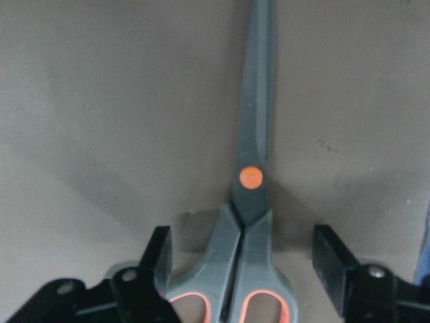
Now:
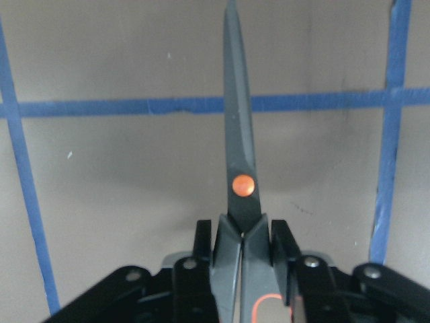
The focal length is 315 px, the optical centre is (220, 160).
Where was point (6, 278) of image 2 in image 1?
out of view
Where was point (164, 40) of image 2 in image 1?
out of view
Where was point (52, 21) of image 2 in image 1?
out of view
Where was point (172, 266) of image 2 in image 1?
on the gripper
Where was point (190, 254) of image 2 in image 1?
on the gripper
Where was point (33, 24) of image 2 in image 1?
out of view
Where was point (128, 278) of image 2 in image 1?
on the gripper
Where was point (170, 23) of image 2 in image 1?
out of view
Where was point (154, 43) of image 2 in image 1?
out of view
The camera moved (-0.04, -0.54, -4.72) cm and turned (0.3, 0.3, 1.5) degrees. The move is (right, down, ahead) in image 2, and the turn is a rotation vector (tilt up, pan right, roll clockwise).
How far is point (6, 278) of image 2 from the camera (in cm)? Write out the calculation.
Same point in image 1: out of view, so can't triangulate
Depth ≈ 22.8 cm
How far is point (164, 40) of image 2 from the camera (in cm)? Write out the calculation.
Same point in image 1: out of view, so can't triangulate
Depth ≈ 17.6 cm
